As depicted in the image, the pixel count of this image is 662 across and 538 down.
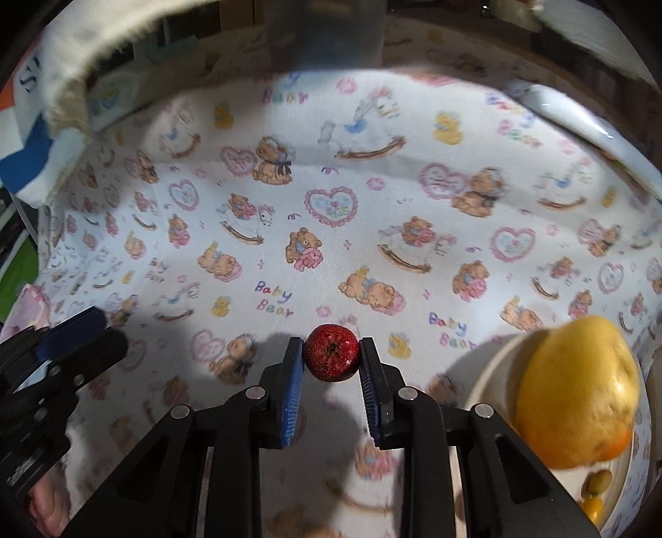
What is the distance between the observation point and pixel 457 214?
5.62 inches

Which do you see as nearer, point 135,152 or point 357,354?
point 357,354

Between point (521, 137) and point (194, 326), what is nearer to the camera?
point (521, 137)

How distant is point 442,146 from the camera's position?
0.369ft

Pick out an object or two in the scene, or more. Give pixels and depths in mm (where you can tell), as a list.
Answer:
- bear-print cloth (322, 174): 148 mm
- small red fruit (331, 358): 109 mm
- large yellow fruit (574, 393)
- cream plate (485, 387): 113 mm

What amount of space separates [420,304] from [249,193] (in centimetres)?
14.8

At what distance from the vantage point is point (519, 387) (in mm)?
111

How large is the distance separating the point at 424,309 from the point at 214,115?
0.644 ft

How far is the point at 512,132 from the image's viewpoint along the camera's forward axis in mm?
92

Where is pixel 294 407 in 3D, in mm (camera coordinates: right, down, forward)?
(-13, 47, 83)

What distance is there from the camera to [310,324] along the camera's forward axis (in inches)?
6.68

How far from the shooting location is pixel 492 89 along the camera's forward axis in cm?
9.0

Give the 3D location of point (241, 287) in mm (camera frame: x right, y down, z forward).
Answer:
(-70, 7, 191)

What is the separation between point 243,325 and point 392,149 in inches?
5.80

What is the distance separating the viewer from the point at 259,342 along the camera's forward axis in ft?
0.528

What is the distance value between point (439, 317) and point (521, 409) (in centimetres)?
9.0

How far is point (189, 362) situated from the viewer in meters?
0.149
